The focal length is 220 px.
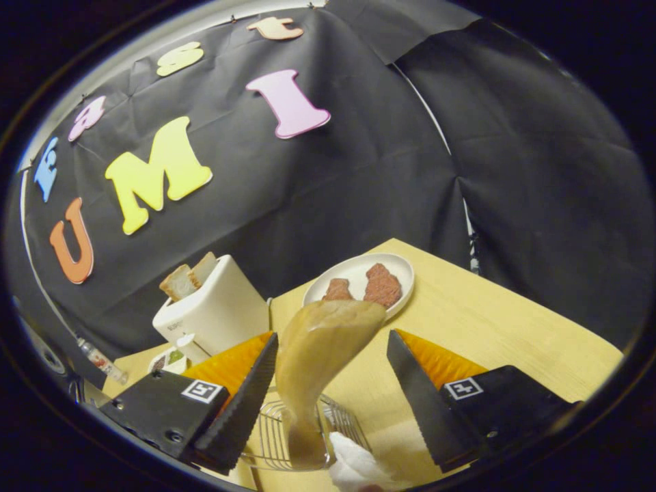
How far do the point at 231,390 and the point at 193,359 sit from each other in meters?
0.251

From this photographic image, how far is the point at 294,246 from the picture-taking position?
0.596 metres

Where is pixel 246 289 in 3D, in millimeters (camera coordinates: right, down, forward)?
(-148, 88, 372)

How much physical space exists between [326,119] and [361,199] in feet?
0.943

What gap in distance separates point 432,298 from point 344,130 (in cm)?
54.4

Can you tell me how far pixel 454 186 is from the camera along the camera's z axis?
659 mm

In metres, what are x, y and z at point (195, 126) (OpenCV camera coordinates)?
(-0.395, -0.410, 0.473)

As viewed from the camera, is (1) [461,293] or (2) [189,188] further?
(2) [189,188]

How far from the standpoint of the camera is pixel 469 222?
71.4cm

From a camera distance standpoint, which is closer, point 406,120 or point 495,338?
point 495,338

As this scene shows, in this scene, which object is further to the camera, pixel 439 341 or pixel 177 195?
pixel 177 195

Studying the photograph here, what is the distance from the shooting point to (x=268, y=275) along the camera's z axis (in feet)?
1.951

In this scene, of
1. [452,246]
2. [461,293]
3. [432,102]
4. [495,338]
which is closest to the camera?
[495,338]

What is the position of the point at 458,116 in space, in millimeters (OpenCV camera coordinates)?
(414, -469, 486)

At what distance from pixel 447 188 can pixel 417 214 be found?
16.8cm

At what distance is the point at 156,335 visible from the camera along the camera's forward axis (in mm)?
523

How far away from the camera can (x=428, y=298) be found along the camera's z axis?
0.297m

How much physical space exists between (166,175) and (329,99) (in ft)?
1.784

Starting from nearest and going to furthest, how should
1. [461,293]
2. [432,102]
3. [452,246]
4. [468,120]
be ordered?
[461,293] → [468,120] → [432,102] → [452,246]

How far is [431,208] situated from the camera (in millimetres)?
660

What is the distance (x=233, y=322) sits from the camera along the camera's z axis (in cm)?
25.7

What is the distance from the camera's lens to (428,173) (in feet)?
2.068

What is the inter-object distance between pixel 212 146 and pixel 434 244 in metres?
0.781
